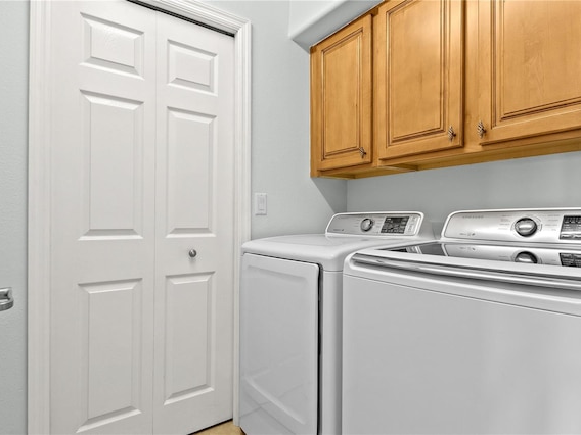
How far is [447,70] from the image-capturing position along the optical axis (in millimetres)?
1410

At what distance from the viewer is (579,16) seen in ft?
3.52

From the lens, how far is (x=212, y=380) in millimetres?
1824

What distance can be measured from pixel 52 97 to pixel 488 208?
189cm

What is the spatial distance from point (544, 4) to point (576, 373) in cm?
113

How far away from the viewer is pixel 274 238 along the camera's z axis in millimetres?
1781

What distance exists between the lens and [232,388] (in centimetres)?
187

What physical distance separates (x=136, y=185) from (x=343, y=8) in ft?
4.21

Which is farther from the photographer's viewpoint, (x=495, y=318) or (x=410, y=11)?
(x=410, y=11)

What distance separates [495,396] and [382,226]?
1.07 m

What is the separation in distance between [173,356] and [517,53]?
6.15 ft

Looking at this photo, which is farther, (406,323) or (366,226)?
(366,226)

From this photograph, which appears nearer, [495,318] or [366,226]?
[495,318]

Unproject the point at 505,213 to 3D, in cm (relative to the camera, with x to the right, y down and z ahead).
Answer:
(86, -1, 141)

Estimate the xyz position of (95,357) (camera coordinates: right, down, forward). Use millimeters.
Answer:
(-813, 588, 1530)

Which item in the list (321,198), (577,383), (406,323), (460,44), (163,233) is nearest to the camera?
(577,383)

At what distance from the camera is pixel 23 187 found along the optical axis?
1.37m

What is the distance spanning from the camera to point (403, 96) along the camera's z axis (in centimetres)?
159

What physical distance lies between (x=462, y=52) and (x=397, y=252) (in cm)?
85

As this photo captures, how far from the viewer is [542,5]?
45.4 inches

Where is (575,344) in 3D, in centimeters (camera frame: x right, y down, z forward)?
(57, 25, 70)

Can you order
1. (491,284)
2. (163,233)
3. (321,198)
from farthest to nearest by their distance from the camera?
(321,198)
(163,233)
(491,284)

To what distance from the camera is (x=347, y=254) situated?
1.27 meters
